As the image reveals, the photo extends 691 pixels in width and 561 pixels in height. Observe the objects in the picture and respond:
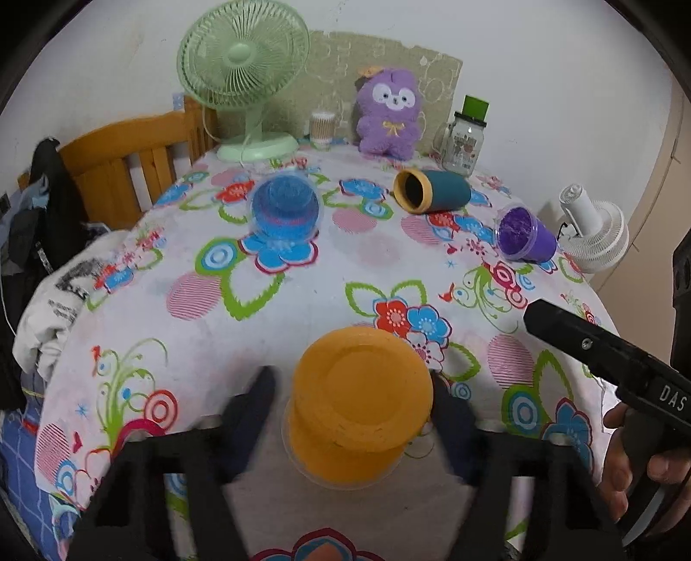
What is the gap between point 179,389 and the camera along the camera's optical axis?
152 millimetres

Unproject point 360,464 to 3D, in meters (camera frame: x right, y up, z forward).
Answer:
(0.005, -0.067, 0.093)

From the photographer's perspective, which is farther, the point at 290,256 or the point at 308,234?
the point at 308,234

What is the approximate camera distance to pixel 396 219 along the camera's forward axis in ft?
1.05

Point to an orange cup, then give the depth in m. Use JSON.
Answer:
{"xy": [361, 404], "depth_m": 0.089}

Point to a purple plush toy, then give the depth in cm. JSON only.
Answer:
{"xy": [389, 115], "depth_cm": 43.5}

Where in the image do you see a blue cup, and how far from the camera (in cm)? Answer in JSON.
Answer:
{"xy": [285, 209], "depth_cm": 28.6}

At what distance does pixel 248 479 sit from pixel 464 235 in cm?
35.3

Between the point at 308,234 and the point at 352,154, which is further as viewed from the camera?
the point at 352,154

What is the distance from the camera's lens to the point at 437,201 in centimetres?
32.0

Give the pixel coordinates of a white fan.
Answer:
(594, 229)

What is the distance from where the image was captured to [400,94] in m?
0.42

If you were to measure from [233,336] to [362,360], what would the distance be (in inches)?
5.02

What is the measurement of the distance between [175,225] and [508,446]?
36.8cm

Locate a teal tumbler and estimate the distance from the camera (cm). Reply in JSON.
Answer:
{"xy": [432, 190], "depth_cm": 30.6}

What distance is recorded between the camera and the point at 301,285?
230 millimetres

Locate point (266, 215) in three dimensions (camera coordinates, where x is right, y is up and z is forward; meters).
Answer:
(-0.089, 0.093, 0.270)

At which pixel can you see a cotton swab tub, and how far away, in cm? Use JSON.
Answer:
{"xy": [322, 127], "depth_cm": 49.2}

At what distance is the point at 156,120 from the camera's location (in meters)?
0.40

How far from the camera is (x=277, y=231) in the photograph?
271 millimetres

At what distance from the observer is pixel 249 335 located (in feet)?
0.62

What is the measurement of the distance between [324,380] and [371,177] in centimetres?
39.3
